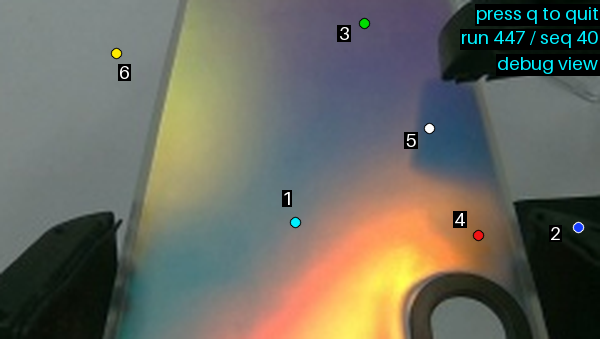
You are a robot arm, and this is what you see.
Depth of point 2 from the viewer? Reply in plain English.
About 8.3 centimeters.
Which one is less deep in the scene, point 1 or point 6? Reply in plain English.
The closer one is point 1.
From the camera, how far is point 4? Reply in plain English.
9.2 centimeters, roughly.
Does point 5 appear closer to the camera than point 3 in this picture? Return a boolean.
true
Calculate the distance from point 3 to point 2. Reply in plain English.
roughly 6.9 centimeters
